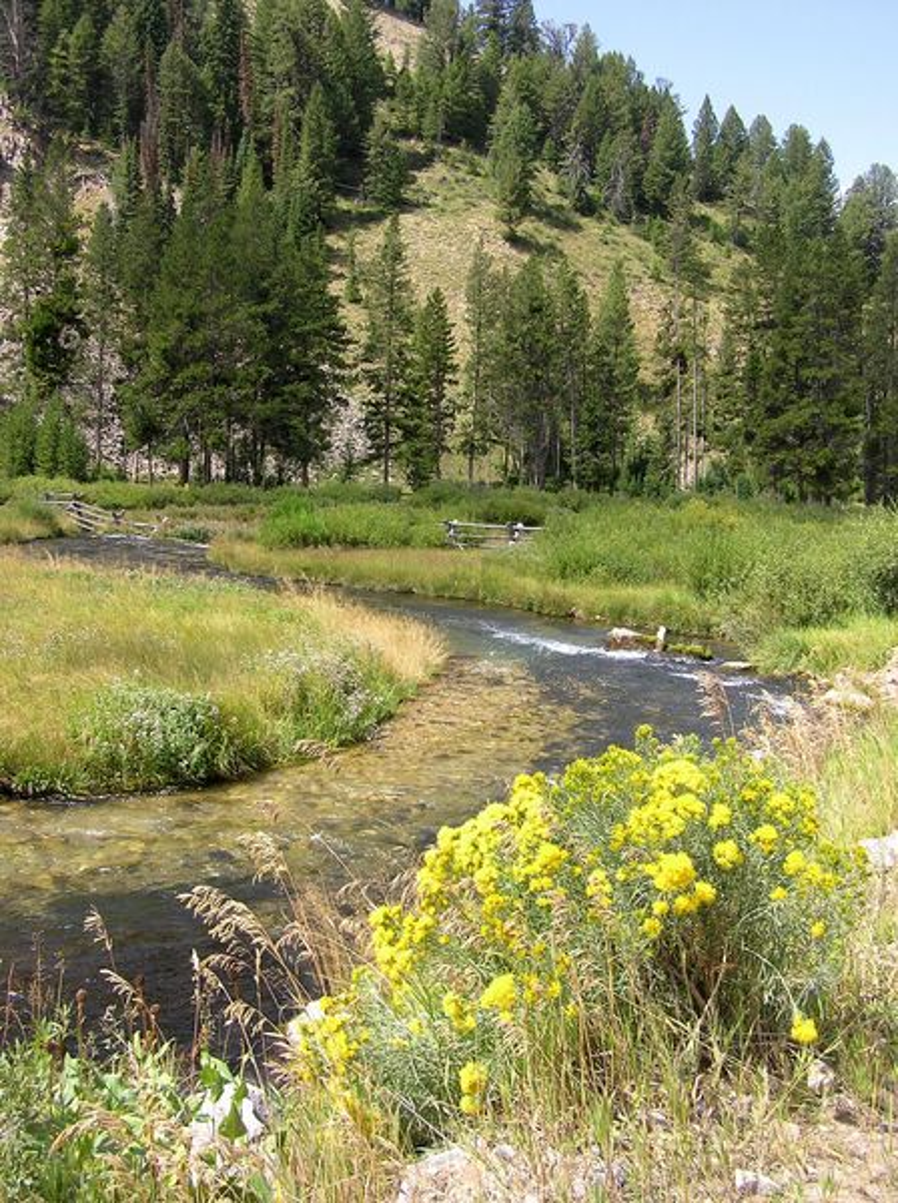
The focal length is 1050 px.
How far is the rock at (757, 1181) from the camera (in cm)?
295.9
